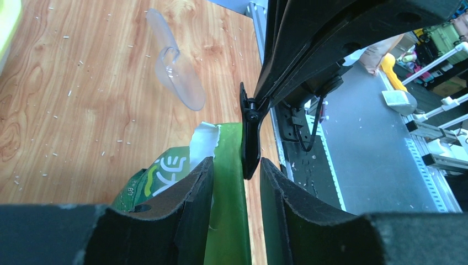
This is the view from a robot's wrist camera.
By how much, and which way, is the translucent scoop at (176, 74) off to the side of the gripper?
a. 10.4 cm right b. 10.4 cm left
b
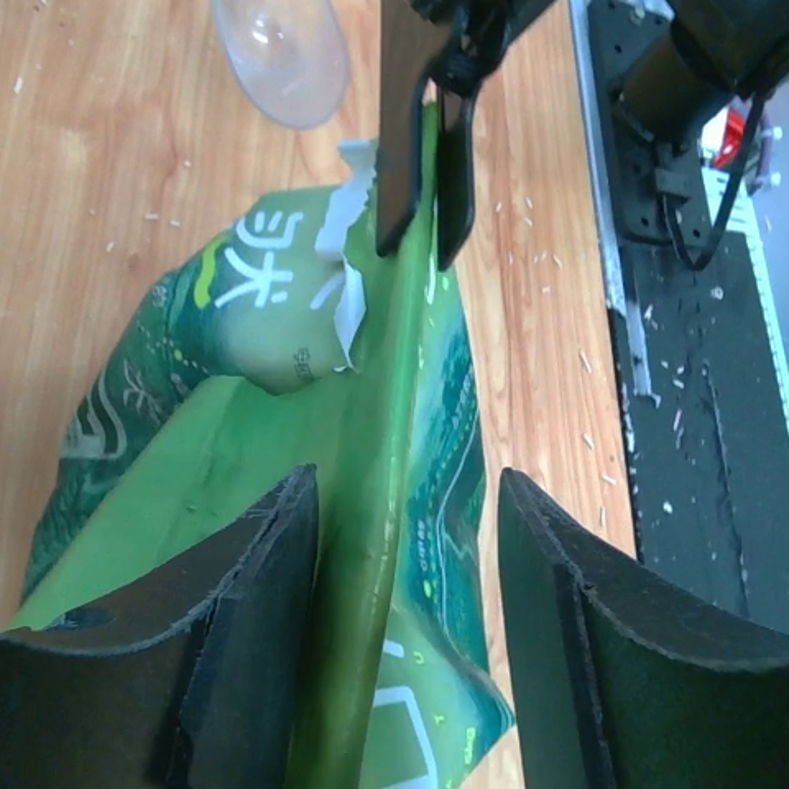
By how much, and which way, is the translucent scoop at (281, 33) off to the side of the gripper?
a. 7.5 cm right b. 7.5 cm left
b
